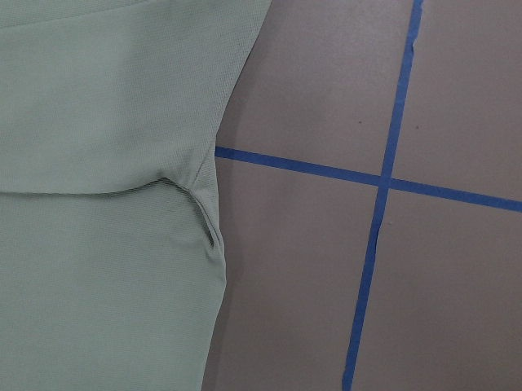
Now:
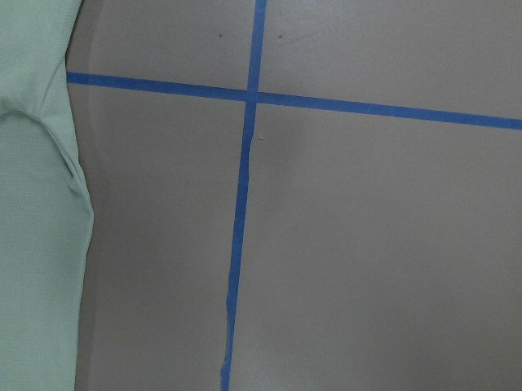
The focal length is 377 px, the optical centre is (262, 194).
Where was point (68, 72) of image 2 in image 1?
[217, 146]
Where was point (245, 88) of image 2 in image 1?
[379, 173]
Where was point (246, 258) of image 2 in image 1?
[365, 338]
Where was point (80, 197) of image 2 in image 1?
[216, 265]
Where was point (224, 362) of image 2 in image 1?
out of view
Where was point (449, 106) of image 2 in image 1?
out of view
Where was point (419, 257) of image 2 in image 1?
out of view
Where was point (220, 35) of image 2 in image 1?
[360, 122]
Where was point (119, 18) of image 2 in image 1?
[267, 100]
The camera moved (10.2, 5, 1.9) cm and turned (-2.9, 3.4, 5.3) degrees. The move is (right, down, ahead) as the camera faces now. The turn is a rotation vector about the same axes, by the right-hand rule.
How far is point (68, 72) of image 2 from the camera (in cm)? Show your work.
Match in image 1: (217, 146)
Lens distortion: small
With the camera's turn undone = (217, 146) rotated by (2.9, -3.4, -5.3) degrees = (188, 131)
Parallax in x = 188 - 68 = 120 px
Pixels from centre = 188 - 262 = -74 px
Depth = (focal length * move right - pixels from centre * move ahead) / parallax = (377 * 10.2 - (-74) * 1.9) / 120 = (3845.4 - (-140.6)) / 120 = 3986 / 120 = 33.2 cm
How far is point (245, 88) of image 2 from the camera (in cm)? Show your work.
Match in image 1: (379, 173)
Lens distortion: small
With the camera's turn undone = (379, 173) rotated by (2.9, -3.4, -5.3) degrees = (352, 145)
Parallax in x = 352 - 245 = 107 px
Pixels from centre = 352 - 262 = 90 px
Depth = (focal length * move right - pixels from centre * move ahead) / parallax = (377 * 10.2 - 90 * 1.9) / 107 = (3845.4 - 171) / 107 = 3674.4 / 107 = 34.3 cm
